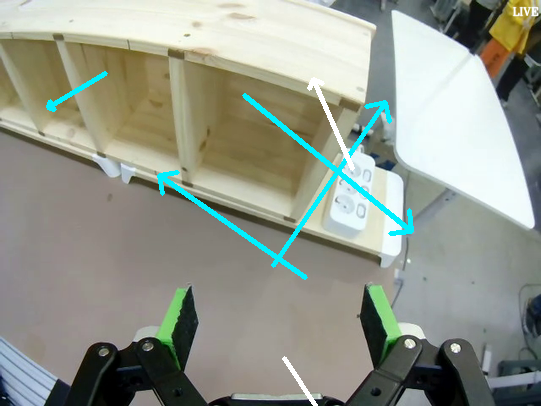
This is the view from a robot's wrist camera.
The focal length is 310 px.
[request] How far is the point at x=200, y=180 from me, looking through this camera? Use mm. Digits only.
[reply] 521
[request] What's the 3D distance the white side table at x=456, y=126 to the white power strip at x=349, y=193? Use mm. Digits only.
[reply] 676
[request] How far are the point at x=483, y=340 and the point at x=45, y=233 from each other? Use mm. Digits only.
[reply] 2143
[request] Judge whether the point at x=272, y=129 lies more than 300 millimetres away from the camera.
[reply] Yes.
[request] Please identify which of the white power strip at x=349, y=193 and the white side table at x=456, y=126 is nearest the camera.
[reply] white power strip
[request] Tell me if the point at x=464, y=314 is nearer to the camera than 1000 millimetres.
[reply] No.
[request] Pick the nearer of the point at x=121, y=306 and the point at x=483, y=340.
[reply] point at x=121, y=306
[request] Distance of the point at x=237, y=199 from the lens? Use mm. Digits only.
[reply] 524
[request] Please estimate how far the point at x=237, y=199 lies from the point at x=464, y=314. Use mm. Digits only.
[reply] 1703
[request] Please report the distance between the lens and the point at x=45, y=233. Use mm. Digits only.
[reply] 487
